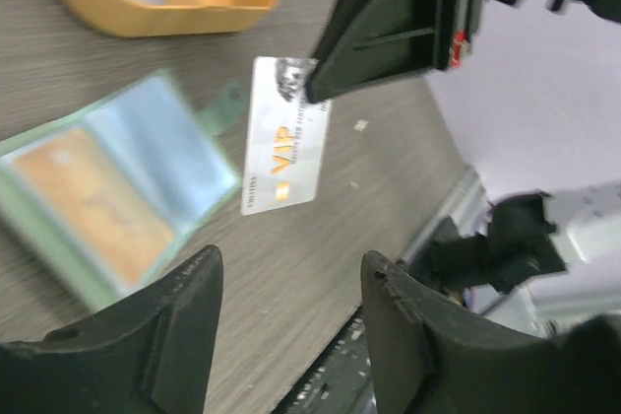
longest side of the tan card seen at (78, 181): 8.6 centimetres
